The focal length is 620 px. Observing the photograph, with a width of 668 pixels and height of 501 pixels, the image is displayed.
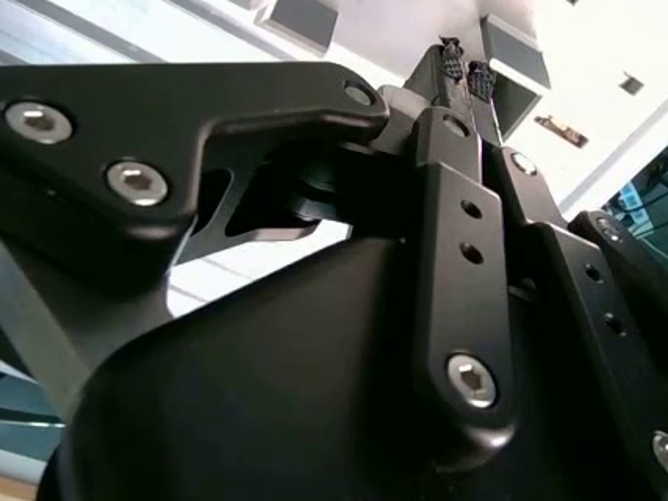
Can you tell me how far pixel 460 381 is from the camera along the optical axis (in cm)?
7.1

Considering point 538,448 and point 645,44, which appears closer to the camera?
point 538,448

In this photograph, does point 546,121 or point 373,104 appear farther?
point 546,121

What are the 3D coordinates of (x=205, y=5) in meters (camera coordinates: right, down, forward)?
(-0.060, -0.115, 0.294)

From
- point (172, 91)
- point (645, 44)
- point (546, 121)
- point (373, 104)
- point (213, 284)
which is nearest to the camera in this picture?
point (172, 91)

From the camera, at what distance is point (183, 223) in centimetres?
7.8

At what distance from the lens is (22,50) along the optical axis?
318 millimetres

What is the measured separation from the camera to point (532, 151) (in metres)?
0.325

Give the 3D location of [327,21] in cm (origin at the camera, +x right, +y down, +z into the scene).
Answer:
(-0.3, -10.5, 28.2)

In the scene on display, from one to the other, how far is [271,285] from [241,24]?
248 millimetres

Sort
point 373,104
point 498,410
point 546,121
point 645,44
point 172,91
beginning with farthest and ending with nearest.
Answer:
point 546,121
point 645,44
point 373,104
point 172,91
point 498,410

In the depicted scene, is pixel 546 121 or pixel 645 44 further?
pixel 546 121

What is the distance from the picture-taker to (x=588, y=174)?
0.334 m

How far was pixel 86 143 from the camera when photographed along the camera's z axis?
80 millimetres

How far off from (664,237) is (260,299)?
1.468 meters

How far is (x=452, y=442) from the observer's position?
6.7 cm

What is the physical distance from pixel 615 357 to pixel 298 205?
65mm

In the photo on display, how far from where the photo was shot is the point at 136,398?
6.3 centimetres

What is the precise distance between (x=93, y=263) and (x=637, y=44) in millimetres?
287

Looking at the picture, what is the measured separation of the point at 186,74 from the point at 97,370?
0.167 feet

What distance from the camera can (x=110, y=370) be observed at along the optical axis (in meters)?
0.065

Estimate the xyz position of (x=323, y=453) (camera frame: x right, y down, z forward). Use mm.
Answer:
(-1, 21, 65)

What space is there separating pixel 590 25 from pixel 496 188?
0.199 m
